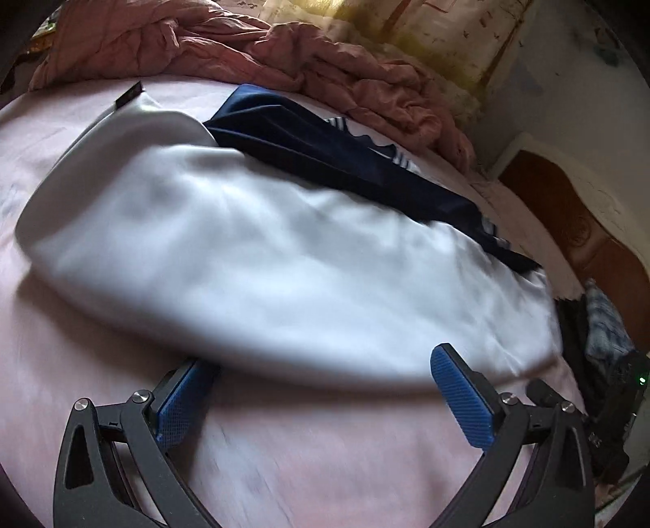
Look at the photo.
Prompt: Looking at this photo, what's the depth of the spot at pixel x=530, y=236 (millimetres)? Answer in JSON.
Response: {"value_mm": 591}

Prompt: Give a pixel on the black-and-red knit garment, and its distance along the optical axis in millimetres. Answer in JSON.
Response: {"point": null, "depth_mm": null}

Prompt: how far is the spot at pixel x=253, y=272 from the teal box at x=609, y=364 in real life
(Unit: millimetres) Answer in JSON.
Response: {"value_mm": null}

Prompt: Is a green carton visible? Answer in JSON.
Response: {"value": false}

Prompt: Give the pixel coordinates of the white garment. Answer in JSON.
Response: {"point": [252, 260]}

